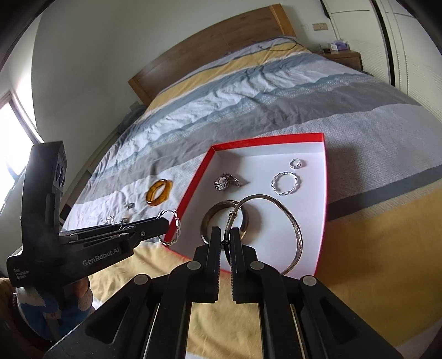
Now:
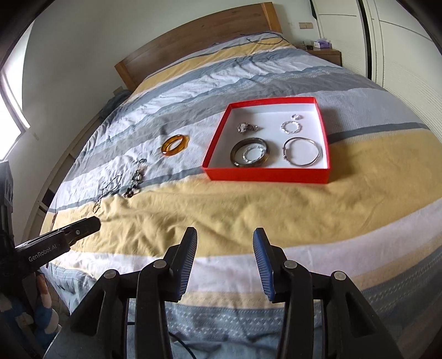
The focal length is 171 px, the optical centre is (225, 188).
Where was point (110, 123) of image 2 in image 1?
[122, 143]
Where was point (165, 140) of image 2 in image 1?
[152, 184]
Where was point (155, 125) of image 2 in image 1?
[149, 159]
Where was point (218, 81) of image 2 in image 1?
[220, 101]
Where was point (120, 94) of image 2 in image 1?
[136, 109]
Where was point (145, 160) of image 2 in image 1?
[133, 205]
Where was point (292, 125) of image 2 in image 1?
[287, 179]
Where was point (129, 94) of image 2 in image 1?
[144, 109]
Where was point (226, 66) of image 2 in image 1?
[234, 80]
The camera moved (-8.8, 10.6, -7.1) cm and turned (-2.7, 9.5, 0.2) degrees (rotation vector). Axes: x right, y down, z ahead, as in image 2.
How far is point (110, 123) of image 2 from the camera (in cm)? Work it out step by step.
In image 1: (122, 143)
Lens distortion: too large to triangulate
Depth by eye ~ 105.8 cm
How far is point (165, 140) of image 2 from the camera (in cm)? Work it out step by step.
In image 1: (152, 184)
Lens distortion: too large to triangulate
Depth by eye ~ 46.3 cm
